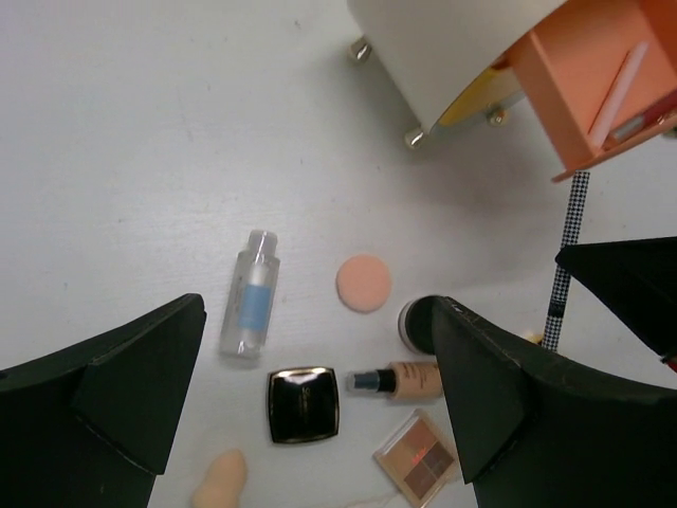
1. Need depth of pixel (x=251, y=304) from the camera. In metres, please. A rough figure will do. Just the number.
0.37
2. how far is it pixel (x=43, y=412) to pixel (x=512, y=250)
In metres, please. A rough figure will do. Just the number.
0.51
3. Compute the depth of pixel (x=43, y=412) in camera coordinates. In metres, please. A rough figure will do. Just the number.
0.07
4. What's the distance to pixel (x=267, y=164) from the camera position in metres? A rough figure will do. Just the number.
0.44
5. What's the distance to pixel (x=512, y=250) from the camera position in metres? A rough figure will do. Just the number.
0.50
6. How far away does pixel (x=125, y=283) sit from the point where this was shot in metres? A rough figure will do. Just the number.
0.38
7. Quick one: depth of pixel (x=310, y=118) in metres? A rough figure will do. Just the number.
0.47
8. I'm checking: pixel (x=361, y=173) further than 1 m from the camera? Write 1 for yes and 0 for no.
0
